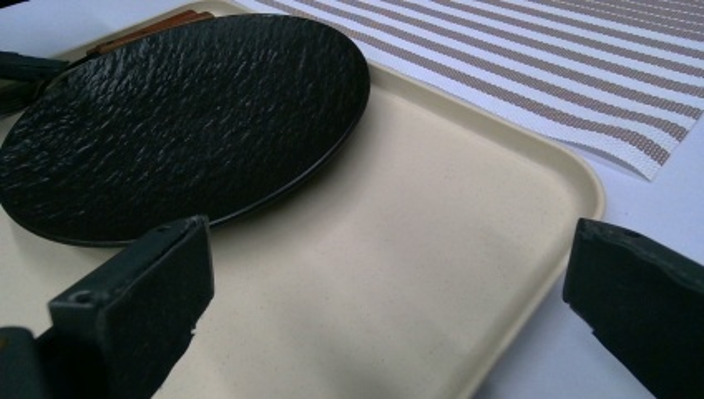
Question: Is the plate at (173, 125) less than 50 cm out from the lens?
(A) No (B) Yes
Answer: B

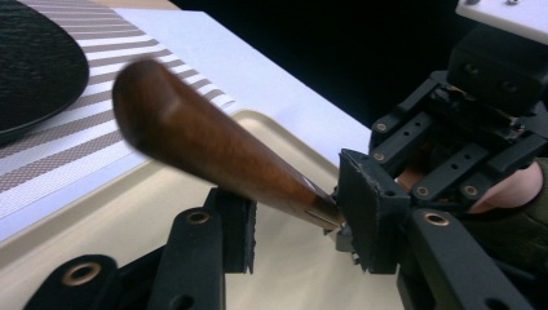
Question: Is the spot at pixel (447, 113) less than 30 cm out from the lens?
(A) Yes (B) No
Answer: A

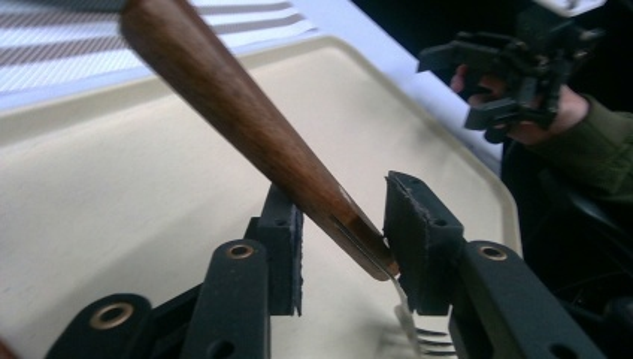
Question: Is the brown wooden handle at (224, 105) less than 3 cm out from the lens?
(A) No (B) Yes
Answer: A

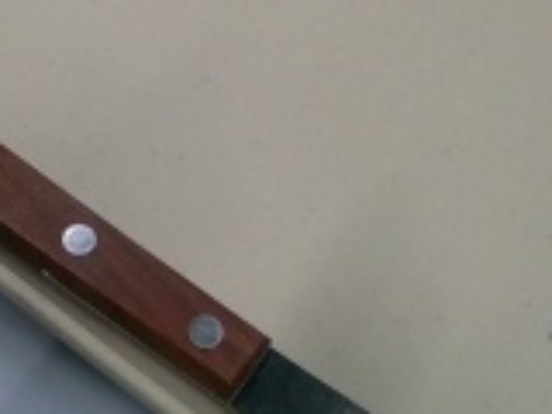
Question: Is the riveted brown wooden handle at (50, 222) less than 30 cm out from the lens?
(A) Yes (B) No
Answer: A

